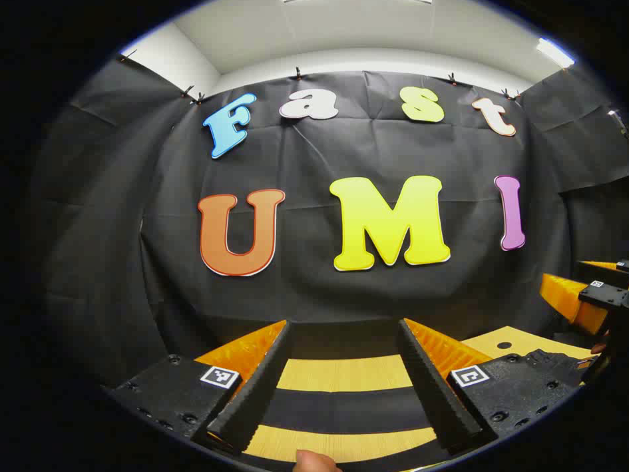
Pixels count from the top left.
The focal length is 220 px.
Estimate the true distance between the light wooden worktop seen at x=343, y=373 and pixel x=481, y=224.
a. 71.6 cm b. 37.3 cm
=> a
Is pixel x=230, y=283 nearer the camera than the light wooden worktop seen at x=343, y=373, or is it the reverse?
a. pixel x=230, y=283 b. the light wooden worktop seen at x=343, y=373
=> b
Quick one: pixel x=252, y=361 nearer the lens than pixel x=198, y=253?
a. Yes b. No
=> a
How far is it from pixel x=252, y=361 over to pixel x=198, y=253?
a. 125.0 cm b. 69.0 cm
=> b
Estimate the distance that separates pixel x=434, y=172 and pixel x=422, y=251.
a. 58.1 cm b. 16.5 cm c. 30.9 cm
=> c
